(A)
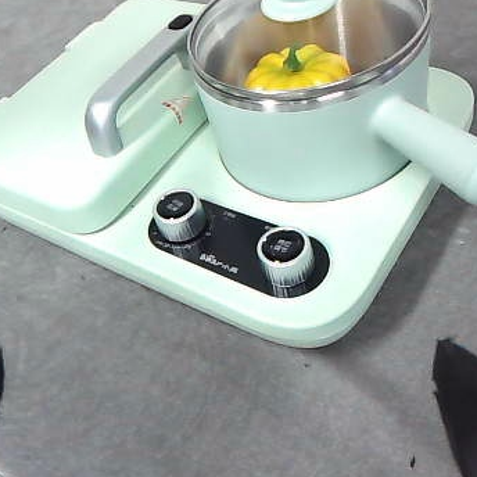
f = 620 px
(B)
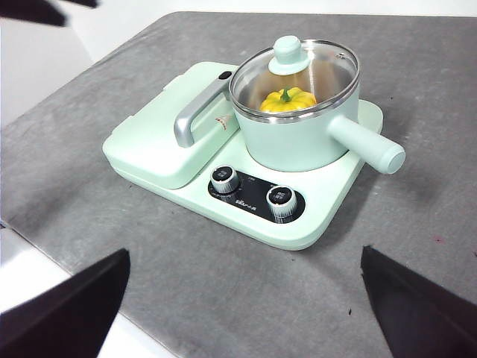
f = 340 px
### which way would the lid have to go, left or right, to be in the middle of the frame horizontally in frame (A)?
left

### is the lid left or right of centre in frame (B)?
right

